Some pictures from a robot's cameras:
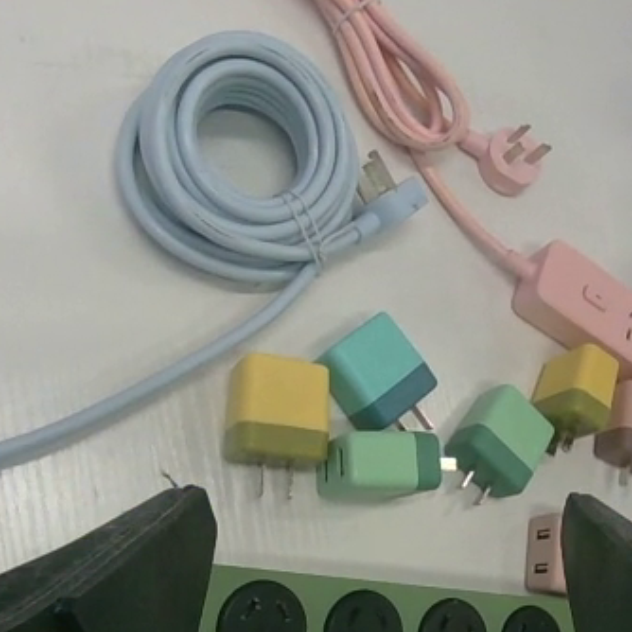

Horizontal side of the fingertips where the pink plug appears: right
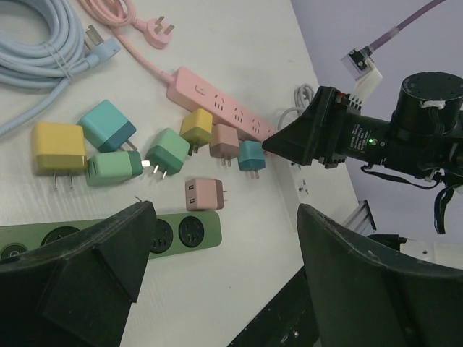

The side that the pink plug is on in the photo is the left.
